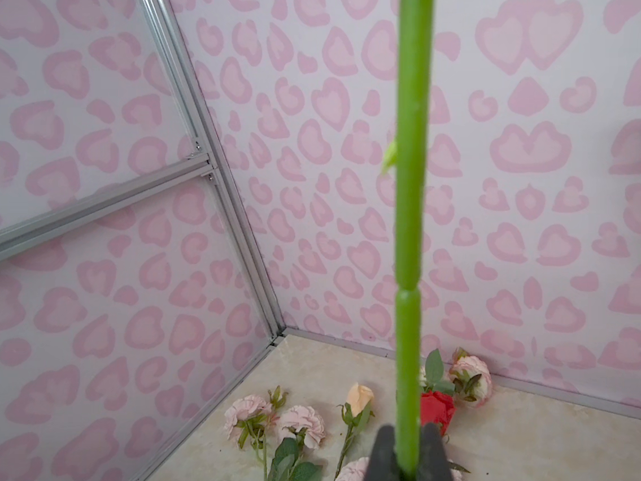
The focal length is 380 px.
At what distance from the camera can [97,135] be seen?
0.690m

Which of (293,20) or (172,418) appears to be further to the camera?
(172,418)

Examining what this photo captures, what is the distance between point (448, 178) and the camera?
1.763 ft

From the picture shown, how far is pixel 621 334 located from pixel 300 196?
575 mm

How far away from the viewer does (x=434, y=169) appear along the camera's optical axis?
0.546 metres

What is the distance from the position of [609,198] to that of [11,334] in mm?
823

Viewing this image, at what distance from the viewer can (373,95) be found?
55.8cm

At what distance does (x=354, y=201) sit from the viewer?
66.8 cm

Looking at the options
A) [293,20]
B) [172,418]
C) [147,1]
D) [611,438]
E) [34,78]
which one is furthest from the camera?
[172,418]

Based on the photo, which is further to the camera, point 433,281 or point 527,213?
point 433,281

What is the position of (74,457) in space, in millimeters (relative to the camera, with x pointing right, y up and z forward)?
(-370, -318, 704)

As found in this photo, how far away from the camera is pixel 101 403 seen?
0.726m

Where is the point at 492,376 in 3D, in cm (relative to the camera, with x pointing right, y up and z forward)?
(30.3, -22.4, 61.9)

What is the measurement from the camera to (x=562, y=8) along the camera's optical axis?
366 mm

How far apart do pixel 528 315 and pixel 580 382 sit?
0.133 meters

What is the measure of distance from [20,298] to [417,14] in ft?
2.399

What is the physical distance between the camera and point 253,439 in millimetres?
657

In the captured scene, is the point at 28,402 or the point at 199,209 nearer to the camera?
the point at 28,402

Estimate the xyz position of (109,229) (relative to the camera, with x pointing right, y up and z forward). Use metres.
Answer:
(-0.331, 0.019, 0.713)

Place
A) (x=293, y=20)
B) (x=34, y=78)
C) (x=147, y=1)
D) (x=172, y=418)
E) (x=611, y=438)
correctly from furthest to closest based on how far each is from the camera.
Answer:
(x=172, y=418), (x=147, y=1), (x=34, y=78), (x=293, y=20), (x=611, y=438)

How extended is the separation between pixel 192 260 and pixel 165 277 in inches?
2.34

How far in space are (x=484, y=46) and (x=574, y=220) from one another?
24.2 centimetres

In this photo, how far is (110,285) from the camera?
2.370 ft
